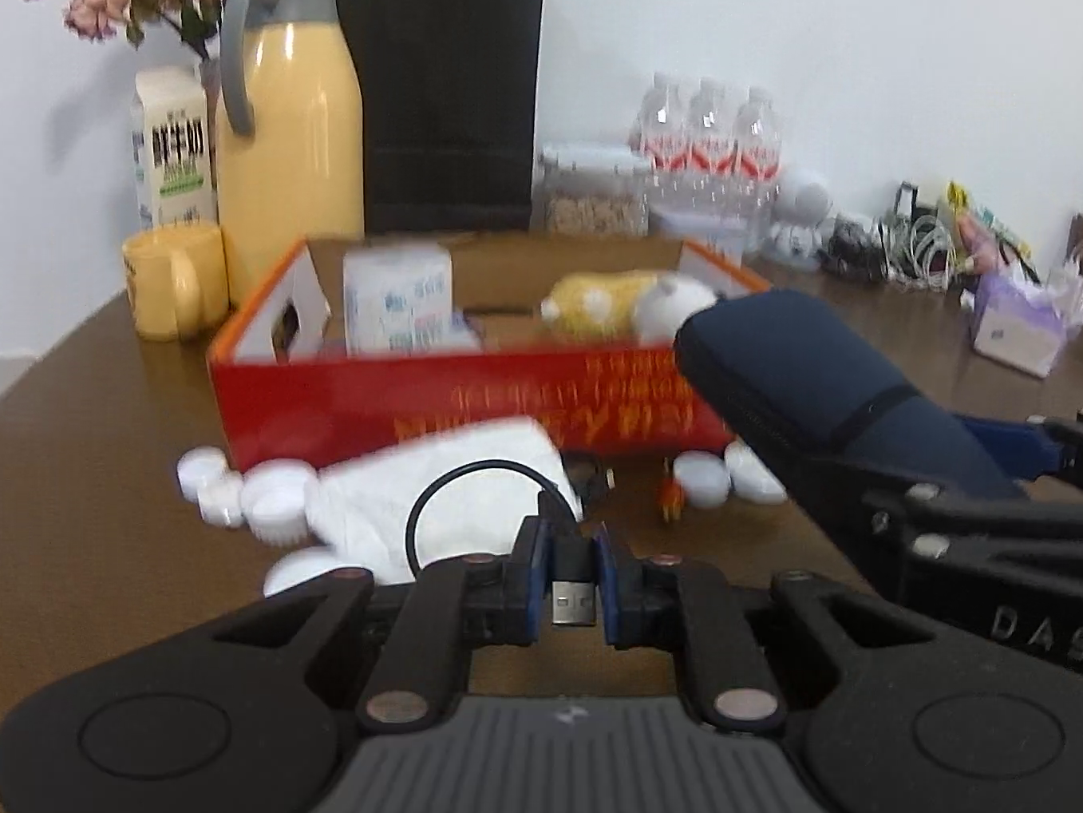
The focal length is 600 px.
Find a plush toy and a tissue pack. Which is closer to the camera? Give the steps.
Plush toy: at (626, 304), depth ≈ 40.4 cm
Tissue pack: at (397, 300), depth ≈ 33.5 cm
Compare the depths: 33.5 < 40.4
Closer: tissue pack
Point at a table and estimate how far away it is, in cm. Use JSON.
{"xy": [76, 492], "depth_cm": 24.4}
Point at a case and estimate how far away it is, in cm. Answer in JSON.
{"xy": [802, 372], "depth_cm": 17.6}
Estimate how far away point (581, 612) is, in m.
0.121
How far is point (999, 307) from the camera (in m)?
0.506
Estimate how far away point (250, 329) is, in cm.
29.3
